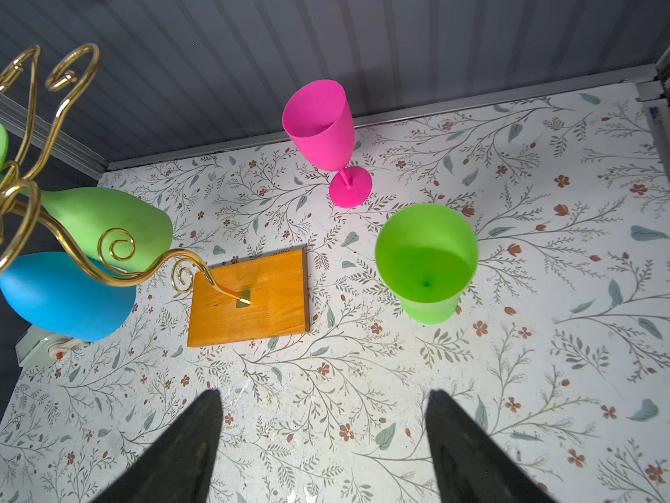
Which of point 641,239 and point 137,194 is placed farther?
point 137,194

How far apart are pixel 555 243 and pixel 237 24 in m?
0.521

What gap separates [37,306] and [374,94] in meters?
0.528

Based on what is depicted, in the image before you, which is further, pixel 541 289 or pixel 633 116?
pixel 633 116

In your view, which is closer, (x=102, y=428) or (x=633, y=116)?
(x=633, y=116)

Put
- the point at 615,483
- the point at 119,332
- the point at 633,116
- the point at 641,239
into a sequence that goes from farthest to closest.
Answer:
the point at 119,332
the point at 633,116
the point at 641,239
the point at 615,483

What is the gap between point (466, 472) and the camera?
73 mm

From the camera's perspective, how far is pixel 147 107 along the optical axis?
576mm

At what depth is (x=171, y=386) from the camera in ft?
1.523

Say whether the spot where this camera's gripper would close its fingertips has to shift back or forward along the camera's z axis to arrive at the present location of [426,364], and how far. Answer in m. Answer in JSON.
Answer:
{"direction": "forward", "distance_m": 0.266}

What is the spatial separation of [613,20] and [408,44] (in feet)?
0.825

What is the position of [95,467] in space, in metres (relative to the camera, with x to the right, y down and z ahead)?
(-0.400, 0.336, 0.460)

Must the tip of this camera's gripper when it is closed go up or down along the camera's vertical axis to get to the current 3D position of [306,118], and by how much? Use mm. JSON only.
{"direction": "up", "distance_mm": 216}

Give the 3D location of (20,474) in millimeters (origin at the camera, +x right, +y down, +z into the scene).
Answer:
(-580, 385, 502)

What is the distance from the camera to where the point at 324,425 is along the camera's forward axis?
37.5cm

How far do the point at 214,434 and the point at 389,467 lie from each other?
12.81 inches

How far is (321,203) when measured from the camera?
48.9cm

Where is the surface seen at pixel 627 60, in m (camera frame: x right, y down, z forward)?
(0.416, -0.256, 0.414)

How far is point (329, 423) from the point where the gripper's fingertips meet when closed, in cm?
32.2

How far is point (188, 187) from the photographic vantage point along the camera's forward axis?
61.0cm

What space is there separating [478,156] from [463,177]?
38 mm

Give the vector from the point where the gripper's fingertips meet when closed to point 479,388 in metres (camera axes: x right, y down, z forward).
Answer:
(0.171, 0.100, 0.241)

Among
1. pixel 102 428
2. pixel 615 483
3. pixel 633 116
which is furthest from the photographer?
pixel 102 428

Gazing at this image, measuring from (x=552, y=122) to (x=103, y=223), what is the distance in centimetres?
58.0

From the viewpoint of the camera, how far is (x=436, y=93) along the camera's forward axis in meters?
0.489

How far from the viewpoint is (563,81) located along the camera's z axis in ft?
1.419

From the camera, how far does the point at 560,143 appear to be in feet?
1.299
